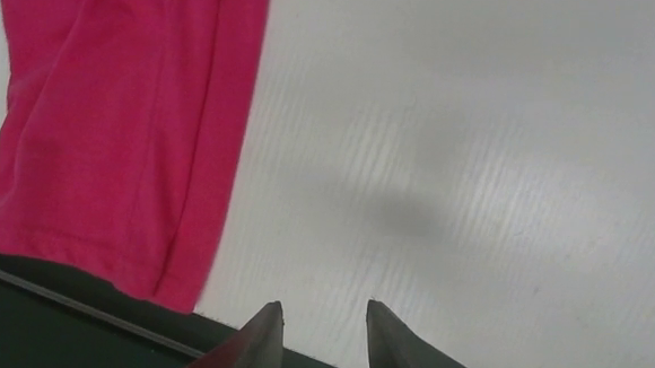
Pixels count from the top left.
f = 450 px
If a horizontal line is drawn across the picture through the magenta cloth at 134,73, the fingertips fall below it.
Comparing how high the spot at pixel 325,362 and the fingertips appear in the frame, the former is lower.
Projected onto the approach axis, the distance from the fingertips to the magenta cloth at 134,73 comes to 17.1 cm.
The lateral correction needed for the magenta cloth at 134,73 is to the left.
